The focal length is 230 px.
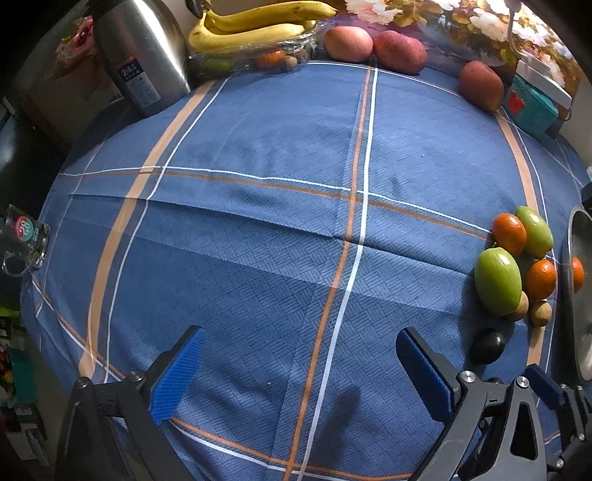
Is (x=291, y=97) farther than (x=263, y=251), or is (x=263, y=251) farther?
(x=291, y=97)

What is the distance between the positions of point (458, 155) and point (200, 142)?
0.872 ft

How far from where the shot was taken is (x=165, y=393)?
6.3 cm

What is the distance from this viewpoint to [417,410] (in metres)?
0.117

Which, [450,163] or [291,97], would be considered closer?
[450,163]

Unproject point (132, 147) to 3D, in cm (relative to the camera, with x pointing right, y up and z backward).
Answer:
(-22.9, 15.5, -22.1)

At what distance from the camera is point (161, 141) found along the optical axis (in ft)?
0.697

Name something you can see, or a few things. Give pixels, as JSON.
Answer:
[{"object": "teal box", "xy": [533, 107]}, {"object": "steel kettle", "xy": [142, 55]}, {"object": "clear plastic tray", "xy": [255, 55]}]

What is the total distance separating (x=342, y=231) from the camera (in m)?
0.157

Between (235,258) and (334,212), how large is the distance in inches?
3.11

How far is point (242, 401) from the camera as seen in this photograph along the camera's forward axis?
131 millimetres

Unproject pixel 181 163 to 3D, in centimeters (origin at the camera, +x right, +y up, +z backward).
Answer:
(-12.0, 9.9, -19.4)

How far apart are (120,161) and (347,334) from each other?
1.117 feet

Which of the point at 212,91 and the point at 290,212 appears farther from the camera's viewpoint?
the point at 212,91

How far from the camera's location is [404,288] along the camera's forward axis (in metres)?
0.143

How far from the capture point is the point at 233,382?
0.135 meters

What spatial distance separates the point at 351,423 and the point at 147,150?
0.343m

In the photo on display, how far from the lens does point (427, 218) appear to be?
6.10 inches
